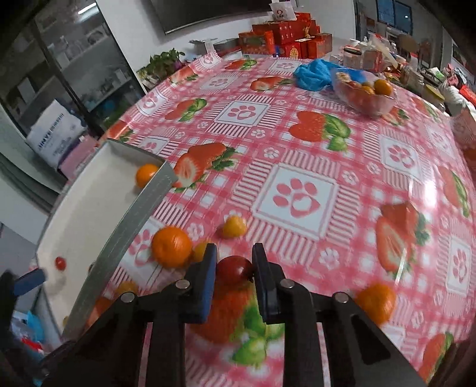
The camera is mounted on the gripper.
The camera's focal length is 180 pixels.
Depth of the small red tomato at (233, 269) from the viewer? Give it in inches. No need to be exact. about 4 inches
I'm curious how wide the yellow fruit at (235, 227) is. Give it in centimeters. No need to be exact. about 2 centimeters
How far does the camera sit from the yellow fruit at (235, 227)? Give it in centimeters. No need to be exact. about 16 centimeters
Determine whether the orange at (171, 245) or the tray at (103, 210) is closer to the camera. the orange
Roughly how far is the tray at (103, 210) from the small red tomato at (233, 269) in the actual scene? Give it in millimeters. about 237 millimeters
